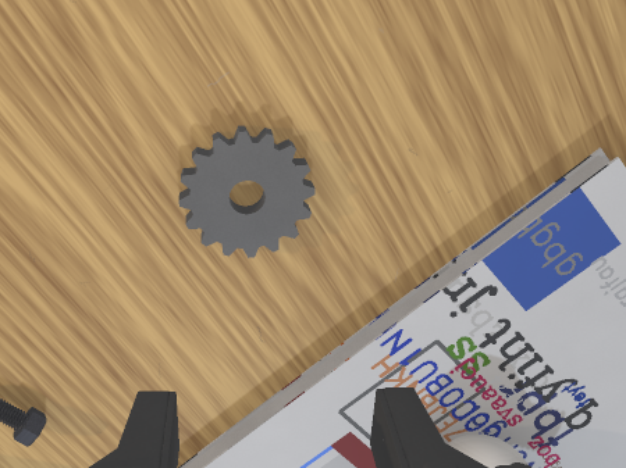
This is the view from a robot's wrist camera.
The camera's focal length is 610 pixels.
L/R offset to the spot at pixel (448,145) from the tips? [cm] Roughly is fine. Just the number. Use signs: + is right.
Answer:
+7
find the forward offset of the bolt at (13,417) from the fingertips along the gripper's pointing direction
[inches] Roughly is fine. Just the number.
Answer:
3
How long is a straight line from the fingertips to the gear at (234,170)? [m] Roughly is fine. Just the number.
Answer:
0.09
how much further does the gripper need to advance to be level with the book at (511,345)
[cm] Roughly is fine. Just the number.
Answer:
8
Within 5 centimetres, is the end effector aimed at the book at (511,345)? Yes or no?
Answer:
No.
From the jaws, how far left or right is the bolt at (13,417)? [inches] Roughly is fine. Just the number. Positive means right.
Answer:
-4
